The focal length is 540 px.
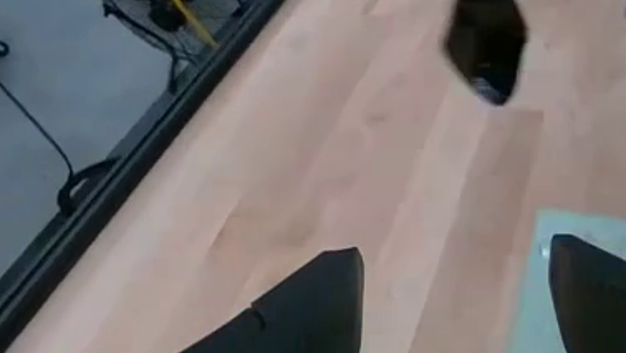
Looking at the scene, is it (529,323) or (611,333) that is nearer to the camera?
(611,333)

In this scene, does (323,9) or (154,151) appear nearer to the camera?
(154,151)

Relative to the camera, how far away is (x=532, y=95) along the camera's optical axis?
0.466m

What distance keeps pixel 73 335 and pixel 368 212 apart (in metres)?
0.243

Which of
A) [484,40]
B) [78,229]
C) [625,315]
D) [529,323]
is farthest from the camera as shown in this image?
[78,229]

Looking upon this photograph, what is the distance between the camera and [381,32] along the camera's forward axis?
0.592 meters

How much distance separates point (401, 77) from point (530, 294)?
35.6 centimetres

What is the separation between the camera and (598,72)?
46.0 centimetres

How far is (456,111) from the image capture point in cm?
48.0

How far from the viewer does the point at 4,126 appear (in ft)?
7.923

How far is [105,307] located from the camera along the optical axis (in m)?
0.453

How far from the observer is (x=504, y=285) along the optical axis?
359mm

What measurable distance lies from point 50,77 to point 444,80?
246.7cm

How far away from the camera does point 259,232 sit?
45.5 cm

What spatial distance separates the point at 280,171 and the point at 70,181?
1303mm

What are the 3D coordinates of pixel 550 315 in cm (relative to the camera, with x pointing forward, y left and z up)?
(20.1, -9.4, -5.5)

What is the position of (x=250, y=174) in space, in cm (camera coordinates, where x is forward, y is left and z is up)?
(50.3, 5.4, 0.2)

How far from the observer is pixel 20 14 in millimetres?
3122

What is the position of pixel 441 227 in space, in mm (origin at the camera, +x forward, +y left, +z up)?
(405, -99, -40)

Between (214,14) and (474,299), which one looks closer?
(474,299)

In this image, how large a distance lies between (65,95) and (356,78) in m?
2.192

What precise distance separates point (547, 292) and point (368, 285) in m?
0.195

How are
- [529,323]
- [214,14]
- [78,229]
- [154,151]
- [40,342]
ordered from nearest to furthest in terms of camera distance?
1. [529,323]
2. [40,342]
3. [78,229]
4. [154,151]
5. [214,14]
